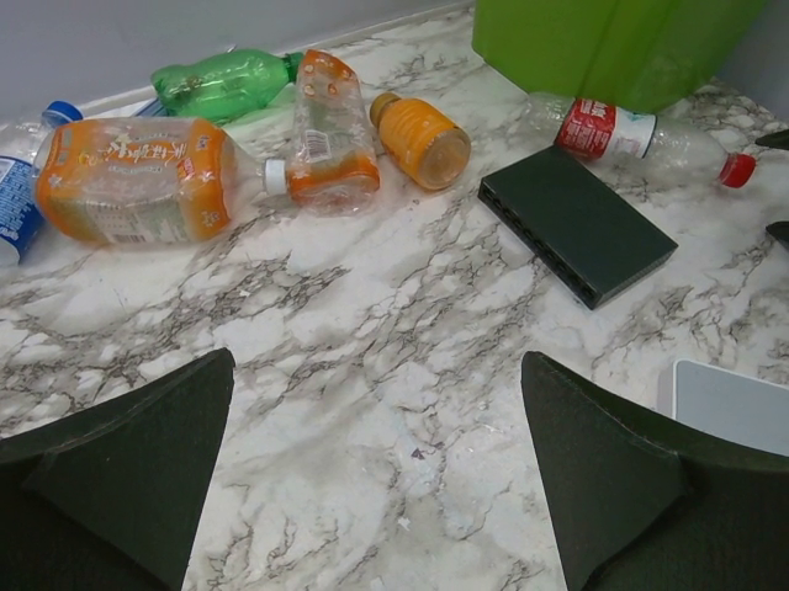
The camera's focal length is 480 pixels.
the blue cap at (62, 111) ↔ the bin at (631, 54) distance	55 centimeters.
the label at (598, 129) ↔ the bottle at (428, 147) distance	17 centimeters.
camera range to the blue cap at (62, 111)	46 centimeters.
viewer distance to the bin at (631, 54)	46 centimeters.
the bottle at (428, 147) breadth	6 centimeters.
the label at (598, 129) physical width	5 centimeters.
